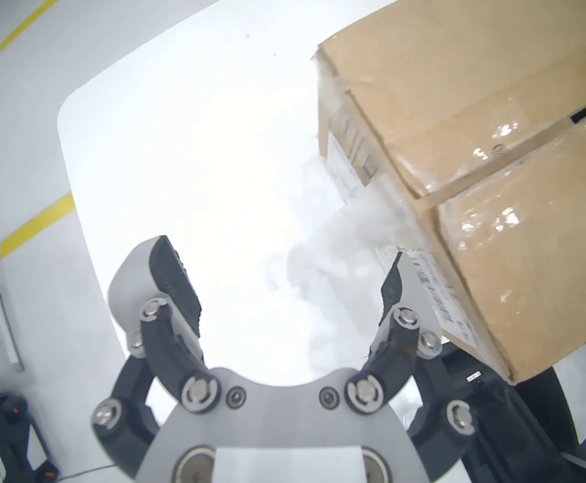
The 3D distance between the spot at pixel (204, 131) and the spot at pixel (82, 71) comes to 1.489 metres.
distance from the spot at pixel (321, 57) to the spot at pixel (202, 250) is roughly 0.263 metres
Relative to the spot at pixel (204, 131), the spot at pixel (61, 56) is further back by 0.788 metres.
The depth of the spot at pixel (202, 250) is 0.315 metres.
